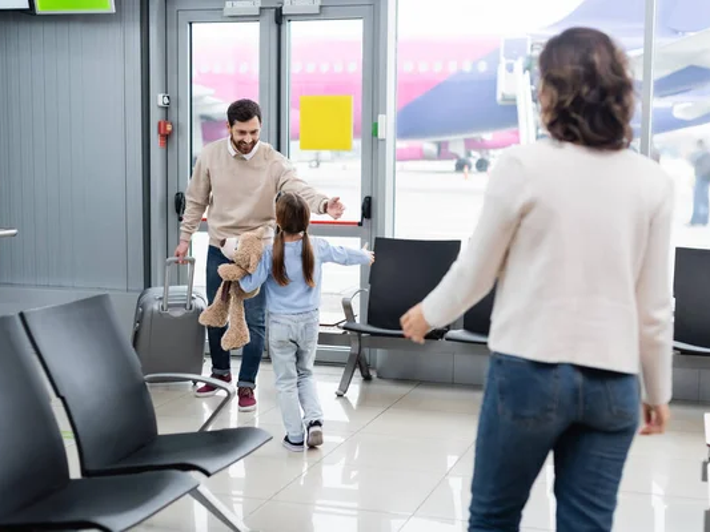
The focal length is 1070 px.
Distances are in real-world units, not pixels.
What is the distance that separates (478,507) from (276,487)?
2.04 metres

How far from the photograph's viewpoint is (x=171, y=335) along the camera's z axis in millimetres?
5738

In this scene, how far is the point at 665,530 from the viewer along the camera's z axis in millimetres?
3590

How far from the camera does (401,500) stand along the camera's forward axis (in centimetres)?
388

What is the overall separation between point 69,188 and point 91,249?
409 mm

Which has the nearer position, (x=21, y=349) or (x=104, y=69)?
(x=21, y=349)

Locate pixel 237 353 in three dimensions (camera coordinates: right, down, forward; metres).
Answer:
(-0.73, 0.54, 6.65)

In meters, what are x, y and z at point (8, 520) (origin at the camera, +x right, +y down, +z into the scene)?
(-0.83, 0.61, 2.58)

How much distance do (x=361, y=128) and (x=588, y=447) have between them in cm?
442

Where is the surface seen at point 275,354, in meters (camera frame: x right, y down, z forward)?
(-0.33, 0.37, 4.49)

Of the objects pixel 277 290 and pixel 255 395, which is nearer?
pixel 277 290

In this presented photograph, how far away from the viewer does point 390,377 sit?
619cm

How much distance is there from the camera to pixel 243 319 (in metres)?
4.68

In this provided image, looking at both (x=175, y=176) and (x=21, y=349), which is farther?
(x=175, y=176)

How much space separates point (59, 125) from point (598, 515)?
5411mm

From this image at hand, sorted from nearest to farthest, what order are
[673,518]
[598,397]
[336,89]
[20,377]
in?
[598,397], [20,377], [673,518], [336,89]

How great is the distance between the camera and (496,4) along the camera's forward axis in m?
6.10

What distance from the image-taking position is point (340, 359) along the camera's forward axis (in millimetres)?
6468

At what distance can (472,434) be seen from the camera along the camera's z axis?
4885 millimetres

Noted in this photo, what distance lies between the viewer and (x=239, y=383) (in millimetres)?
5322

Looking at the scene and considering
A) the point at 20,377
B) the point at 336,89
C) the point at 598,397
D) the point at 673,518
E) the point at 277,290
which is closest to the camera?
the point at 598,397

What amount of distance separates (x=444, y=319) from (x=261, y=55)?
459 centimetres

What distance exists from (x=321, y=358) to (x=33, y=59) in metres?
2.61
